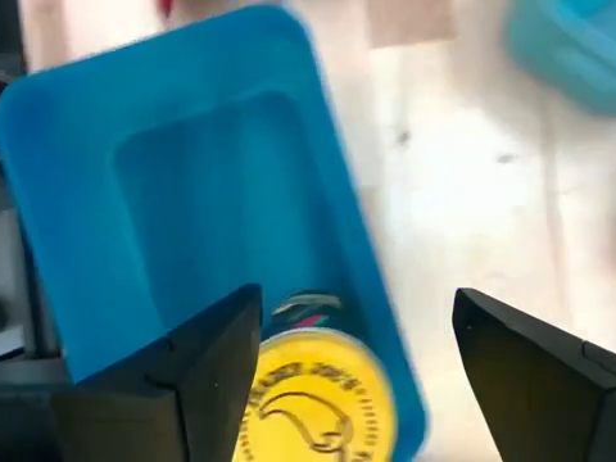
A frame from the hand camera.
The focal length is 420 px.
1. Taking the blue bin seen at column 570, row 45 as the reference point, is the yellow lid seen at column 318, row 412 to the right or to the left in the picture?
Left
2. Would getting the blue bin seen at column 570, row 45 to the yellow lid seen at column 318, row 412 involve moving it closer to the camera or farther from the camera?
Closer
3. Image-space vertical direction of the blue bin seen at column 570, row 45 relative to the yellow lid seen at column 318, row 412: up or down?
Up
